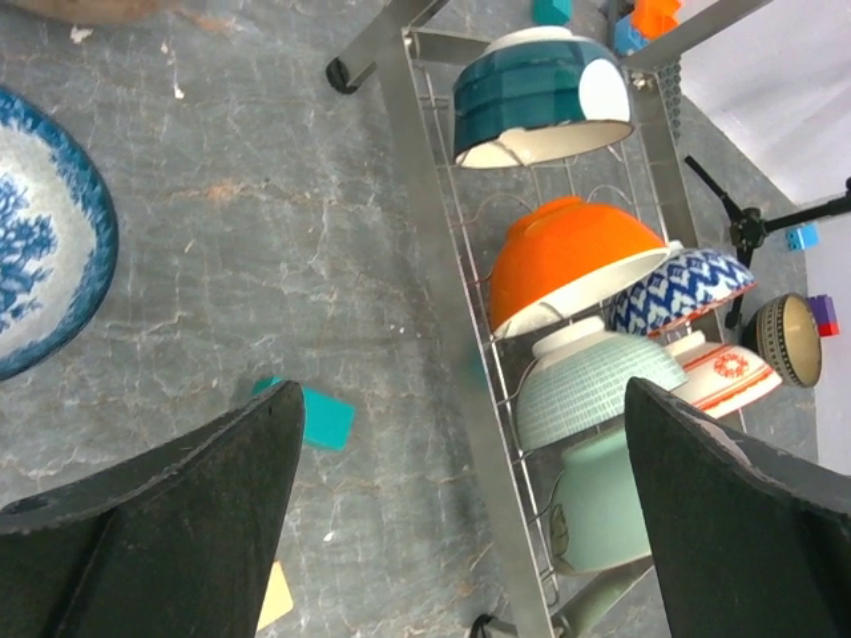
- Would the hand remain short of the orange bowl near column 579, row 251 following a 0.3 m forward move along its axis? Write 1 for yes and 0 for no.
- 0
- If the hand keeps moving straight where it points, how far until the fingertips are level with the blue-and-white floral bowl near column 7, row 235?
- 9.9 cm
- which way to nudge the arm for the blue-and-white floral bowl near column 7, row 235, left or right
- Left
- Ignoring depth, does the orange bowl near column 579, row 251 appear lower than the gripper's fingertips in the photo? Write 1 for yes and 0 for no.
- 0
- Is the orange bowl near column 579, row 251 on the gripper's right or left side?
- Right
